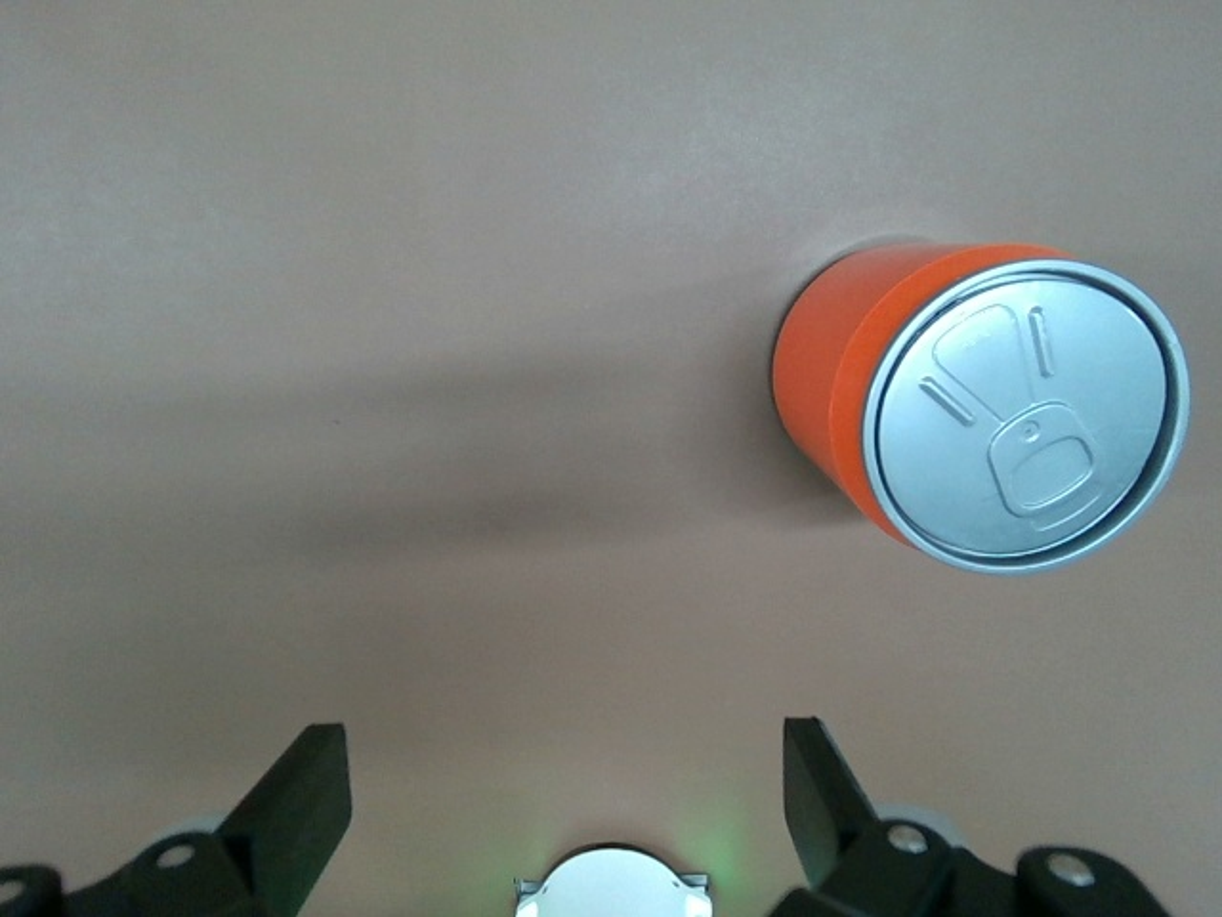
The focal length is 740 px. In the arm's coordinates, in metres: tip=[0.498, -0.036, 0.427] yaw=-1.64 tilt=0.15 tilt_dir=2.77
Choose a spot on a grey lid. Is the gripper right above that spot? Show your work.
Grey lid: pixel (1028, 400)
Where the gripper would land: (620, 394)
Error right in the image ~ 0.212 m
Error up in the image ~ 0.030 m
Image right, in the arm's axes = (cos(yaw), sin(yaw)) = (cos(-1.64), sin(-1.64)) = (-0.069, -0.998)
Image up, in the arm's axes = (-sin(yaw), cos(yaw)) = (0.998, -0.069)
Move = error right * image right + error up * image up = 0.212 * (-0.069, -0.998) + 0.030 * (0.998, -0.069) = (0.015, -0.214) m
Target = tip + move = (0.498, -0.036) + (0.015, -0.214) = (0.513, -0.250) m
Length of the move = sqrt(0.015**2 + (-0.214)**2) = 0.215 m
Lined up (within 0.02 m)? 0.215 >= 0.02, so no
